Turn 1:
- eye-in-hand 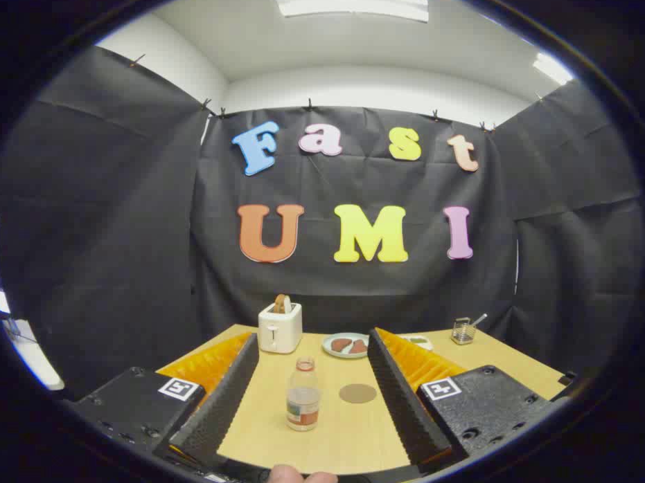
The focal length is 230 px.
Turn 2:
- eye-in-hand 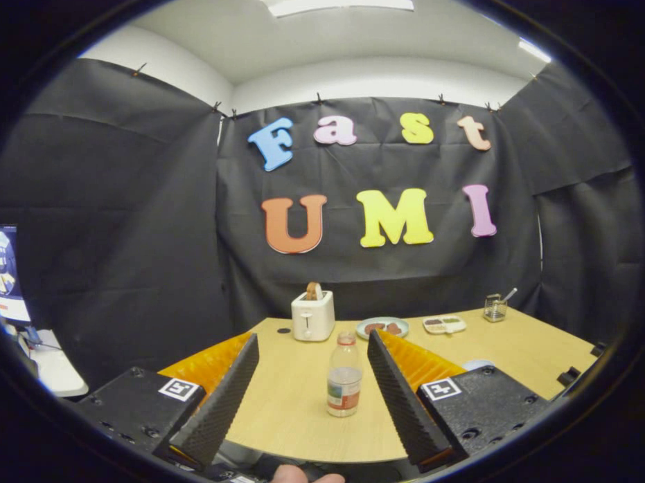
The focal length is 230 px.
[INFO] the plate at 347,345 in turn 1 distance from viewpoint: 75.1cm
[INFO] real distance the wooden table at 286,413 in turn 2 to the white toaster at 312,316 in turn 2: 40.0cm
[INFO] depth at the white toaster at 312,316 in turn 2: 70.9cm
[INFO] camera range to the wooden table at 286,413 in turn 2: 33.1cm
